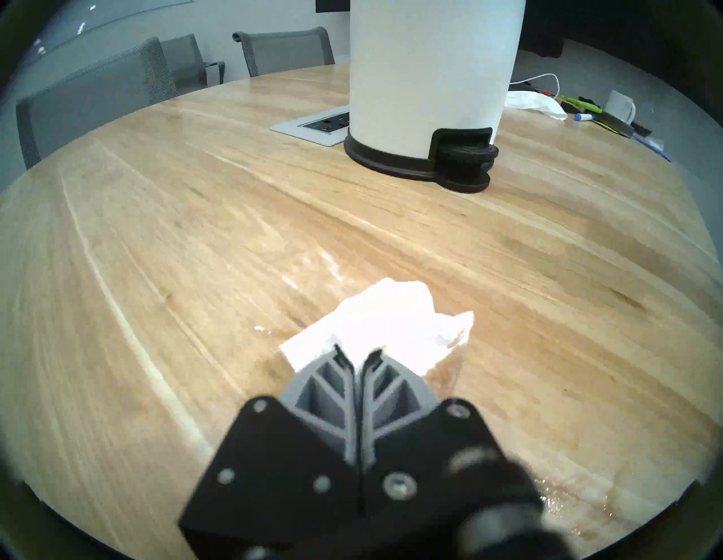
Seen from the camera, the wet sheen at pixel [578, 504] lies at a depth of 8.6 centimetres.
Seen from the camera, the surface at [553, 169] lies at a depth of 31.7 centimetres.
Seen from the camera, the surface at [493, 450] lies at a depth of 6.0 centimetres.
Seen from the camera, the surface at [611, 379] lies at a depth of 12.6 centimetres.
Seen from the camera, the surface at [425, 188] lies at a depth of 26.1 centimetres.
